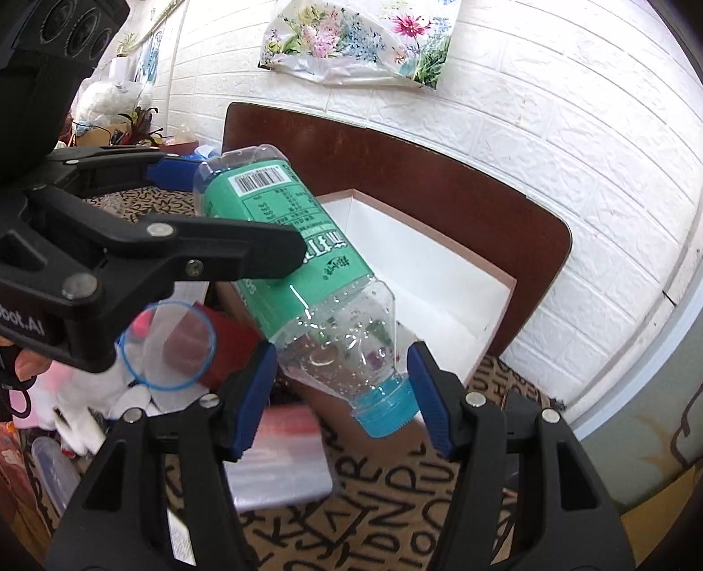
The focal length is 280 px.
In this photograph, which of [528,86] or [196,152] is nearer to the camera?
[528,86]

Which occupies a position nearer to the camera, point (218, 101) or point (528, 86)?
point (528, 86)

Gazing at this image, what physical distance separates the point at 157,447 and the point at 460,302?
0.393 metres

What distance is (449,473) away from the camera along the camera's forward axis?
223mm

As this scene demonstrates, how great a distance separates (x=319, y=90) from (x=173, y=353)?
1.622 ft

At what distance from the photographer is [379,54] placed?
29.2 centimetres

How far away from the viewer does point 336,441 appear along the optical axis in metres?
0.239

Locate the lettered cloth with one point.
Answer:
[374,533]

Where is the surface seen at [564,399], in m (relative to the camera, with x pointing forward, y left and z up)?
(0.361, -0.392, -0.210)

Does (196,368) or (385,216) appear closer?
(196,368)

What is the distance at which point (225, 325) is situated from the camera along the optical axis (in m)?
0.244

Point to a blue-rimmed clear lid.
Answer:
[172, 345]

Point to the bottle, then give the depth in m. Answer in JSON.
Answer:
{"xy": [321, 285], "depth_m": 0.110}

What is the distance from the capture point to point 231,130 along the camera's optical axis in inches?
22.59

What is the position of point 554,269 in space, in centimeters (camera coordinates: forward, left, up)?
(29.0, -26.8, 1.9)

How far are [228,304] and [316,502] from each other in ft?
0.742

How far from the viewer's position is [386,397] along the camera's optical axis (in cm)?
11.4

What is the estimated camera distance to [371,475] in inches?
8.48

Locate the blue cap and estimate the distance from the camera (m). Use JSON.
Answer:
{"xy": [387, 412], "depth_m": 0.113}

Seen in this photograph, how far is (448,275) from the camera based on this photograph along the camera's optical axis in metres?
0.379

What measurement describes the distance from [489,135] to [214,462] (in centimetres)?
42.9

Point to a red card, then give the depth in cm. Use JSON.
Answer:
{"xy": [226, 349], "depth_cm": 22.9}
